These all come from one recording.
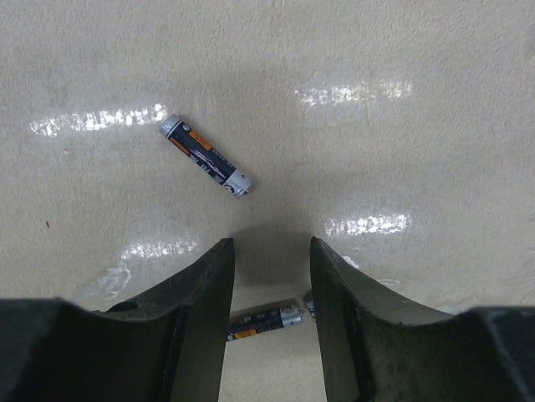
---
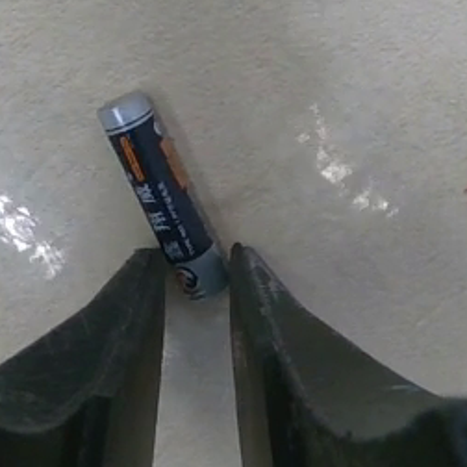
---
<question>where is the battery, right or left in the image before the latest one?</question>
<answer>left</answer>
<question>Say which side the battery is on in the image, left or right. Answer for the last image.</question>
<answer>left</answer>
